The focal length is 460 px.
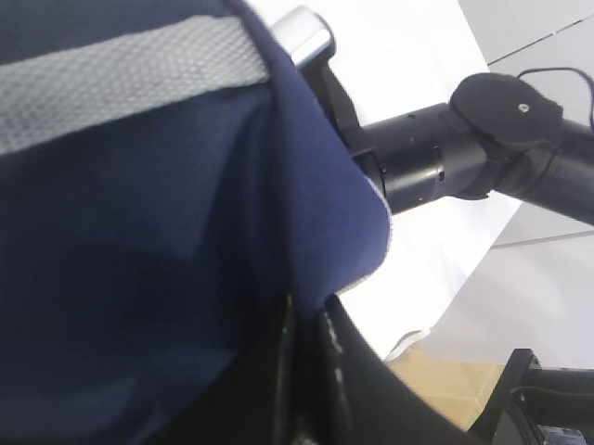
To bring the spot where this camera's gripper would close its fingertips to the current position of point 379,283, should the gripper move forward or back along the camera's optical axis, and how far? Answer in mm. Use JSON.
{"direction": "forward", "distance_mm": 340}

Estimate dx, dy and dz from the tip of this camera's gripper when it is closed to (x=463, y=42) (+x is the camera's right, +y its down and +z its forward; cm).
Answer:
(24.7, -27.9, 56.7)

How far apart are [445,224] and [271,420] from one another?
52.5cm

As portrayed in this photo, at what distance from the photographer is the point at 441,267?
21.00 inches

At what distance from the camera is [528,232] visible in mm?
1050

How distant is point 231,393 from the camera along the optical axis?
74mm

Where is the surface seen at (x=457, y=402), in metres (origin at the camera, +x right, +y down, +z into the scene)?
(0.571, 0.699, 1.643)

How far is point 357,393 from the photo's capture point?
2.90 inches

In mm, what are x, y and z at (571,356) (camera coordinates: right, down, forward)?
(681, 371, 1144)

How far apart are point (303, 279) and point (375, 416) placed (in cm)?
4.4

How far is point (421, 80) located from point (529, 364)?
39.9 cm

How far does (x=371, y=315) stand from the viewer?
0.445 meters

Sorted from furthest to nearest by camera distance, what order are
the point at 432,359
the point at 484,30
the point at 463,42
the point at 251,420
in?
the point at 432,359
the point at 484,30
the point at 463,42
the point at 251,420

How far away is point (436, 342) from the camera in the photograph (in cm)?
144.9

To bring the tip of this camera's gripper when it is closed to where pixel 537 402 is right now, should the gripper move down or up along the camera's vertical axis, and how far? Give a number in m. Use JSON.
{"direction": "down", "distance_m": 0.209}

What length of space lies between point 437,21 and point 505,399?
1.669ft

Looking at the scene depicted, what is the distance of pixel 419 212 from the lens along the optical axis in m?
0.528

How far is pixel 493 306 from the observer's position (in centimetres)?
123.1

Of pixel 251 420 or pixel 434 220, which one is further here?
pixel 434 220

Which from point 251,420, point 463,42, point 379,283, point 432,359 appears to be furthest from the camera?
point 432,359

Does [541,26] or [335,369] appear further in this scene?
[541,26]

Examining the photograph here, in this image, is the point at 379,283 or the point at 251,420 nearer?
the point at 251,420

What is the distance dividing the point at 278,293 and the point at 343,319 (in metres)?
0.021

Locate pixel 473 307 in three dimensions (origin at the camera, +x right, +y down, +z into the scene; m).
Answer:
(0.491, 0.278, 1.275)

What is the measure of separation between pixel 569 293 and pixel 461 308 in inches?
11.92

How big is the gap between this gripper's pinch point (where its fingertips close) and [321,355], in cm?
3.0

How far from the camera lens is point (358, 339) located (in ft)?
0.301
